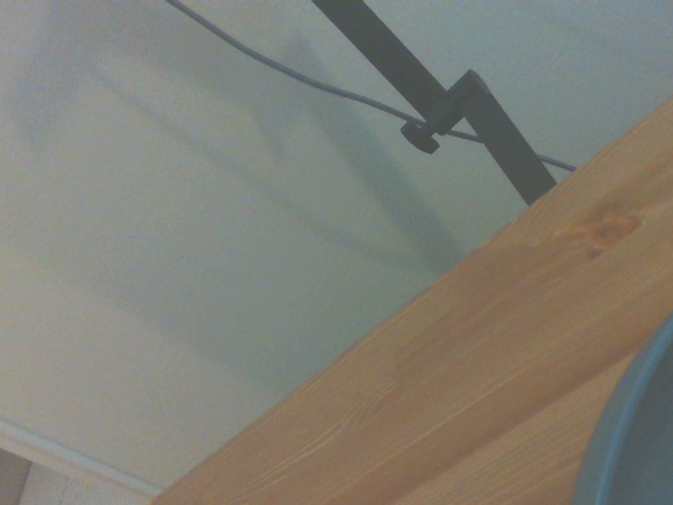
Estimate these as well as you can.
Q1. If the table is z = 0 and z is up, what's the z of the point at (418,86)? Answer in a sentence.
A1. Its height is 6.1 centimeters.

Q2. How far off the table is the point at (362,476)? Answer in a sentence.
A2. Its height is 0.0 centimeters.

